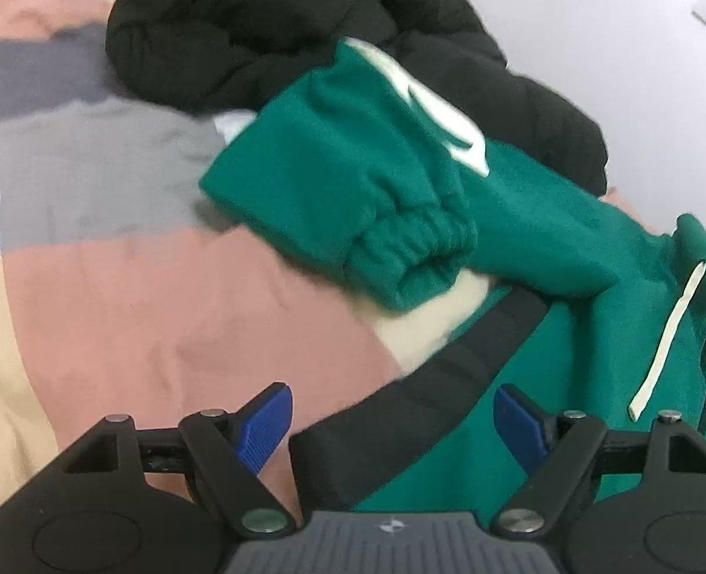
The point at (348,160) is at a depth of 9.7 inches.
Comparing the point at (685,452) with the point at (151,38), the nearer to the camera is the point at (685,452).
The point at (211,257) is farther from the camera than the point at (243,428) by 5.3 inches.
